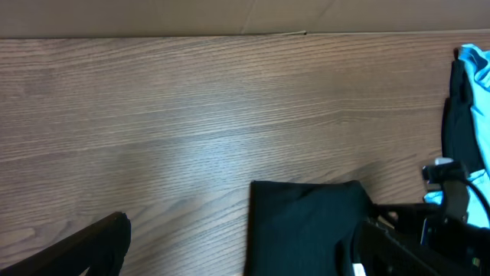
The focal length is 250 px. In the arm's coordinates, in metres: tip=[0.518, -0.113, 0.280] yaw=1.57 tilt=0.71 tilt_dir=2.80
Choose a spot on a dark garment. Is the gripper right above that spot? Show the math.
Dark garment: pixel (305, 215)
Where the gripper would land: (190, 198)
Offset right in the image ≈ 0.182 m
Offset up in the image ≈ -0.026 m
Image right, in the arm's axes = (cos(yaw), sin(yaw)) = (cos(1.57), sin(1.57)) = (0.001, 1.000)
Image up, in the arm's axes = (-sin(yaw), cos(yaw)) = (-1.000, 0.001)
Move = offset right · image right + offset up · image up = 0.182 · (0.001, 1.000) + (-0.026) · (-1.000, 0.001) = (0.026, 0.182) m
Target = tip + move = (0.518, -0.113) + (0.026, 0.182) = (0.544, 0.069) m
Distance to move = √(0.026² + 0.182²) = 0.184 m
Lined up (within 0.02 m)? 0.184 ≥ 0.02, so no
